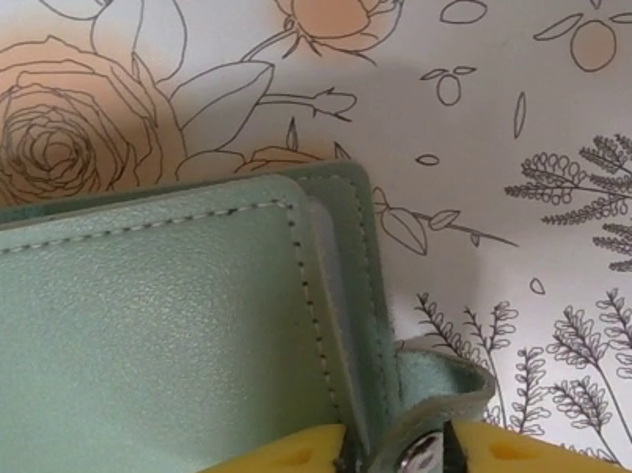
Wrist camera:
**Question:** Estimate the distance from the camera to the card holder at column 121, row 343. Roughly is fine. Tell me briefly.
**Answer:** Approximately 9 centimetres.

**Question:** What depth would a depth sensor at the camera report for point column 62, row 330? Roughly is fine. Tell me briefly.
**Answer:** I'd estimate 9 centimetres.

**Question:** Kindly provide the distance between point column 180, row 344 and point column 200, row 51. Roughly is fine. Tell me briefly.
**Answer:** Best guess: 5 centimetres.

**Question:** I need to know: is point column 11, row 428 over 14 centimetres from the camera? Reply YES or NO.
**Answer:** NO.

